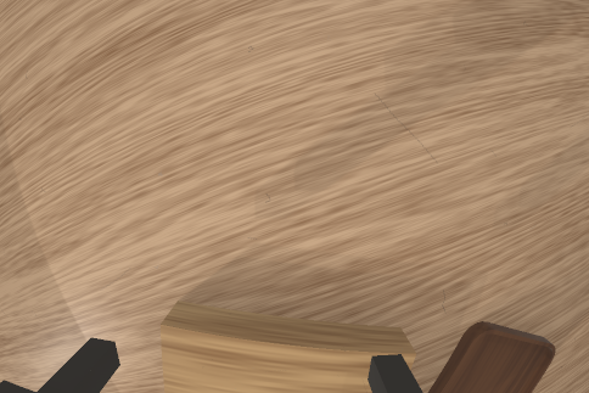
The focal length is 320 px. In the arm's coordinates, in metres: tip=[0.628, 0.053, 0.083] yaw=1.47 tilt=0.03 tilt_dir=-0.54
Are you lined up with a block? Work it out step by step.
Block: at (274, 365)
Spot straight below the gripper: (251, 308)
Offset right in the image ≈ 0.013 m
Offset up in the image ≈ -0.016 m
Image right, in the arm's axes = (cos(yaw), sin(yaw)) = (cos(1.47), sin(1.47)) = (0.101, 0.995)
Image up, in the arm's axes = (-sin(yaw), cos(yaw)) = (-0.995, 0.101)
Move = offset right · image right + offset up · image up = 0.013 · (0.101, 0.995) + (-0.016) · (-0.995, 0.101) = (0.017, 0.011) m
Goal = tip + move = (0.628, 0.053) + (0.017, 0.011) = (0.645, 0.064) m
Distance to move = √(0.017² + 0.011²) = 0.02025 m
Lined up (within 0.02 m)? 0.02025 ≥ 0.02, so no
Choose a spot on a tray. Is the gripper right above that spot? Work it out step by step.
Tray: at (489, 375)
Spot straight below the gripper: (251, 308)
Offset right in the image ≈ 0.153 m
Offset up in the image ≈ -0.052 m
Image right, in the arm's axes = (cos(yaw), sin(yaw)) = (cos(1.47), sin(1.47)) = (0.101, 0.995)
Image up, in the arm's axes = (-sin(yaw), cos(yaw)) = (-0.995, 0.101)
Move = offset right · image right + offset up · image up = 0.153 · (0.101, 0.995) + (-0.052) · (-0.995, 0.101) = (0.067, 0.147) m
Goal = tip + move = (0.628, 0.053) + (0.067, 0.147) = (0.695, 0.200) m
Distance to move = √(0.067² + 0.147²) = 0.162 m
Lined up (within 0.02 m)? 0.162 ≥ 0.02, so no
